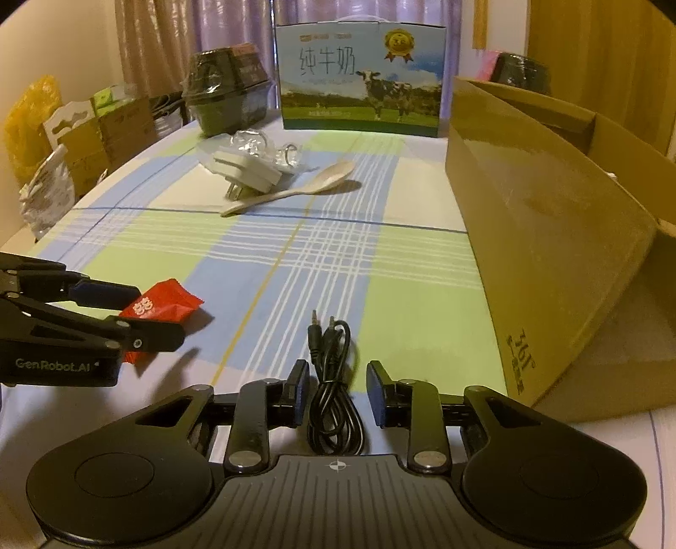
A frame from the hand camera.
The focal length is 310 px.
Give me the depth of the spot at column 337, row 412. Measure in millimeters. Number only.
132
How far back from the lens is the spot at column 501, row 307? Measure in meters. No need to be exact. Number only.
0.18
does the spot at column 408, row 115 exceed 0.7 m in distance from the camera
no
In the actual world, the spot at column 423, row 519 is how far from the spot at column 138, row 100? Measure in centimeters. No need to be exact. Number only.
147
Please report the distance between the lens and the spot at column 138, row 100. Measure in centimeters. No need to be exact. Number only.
93
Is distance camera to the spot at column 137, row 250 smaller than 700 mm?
yes
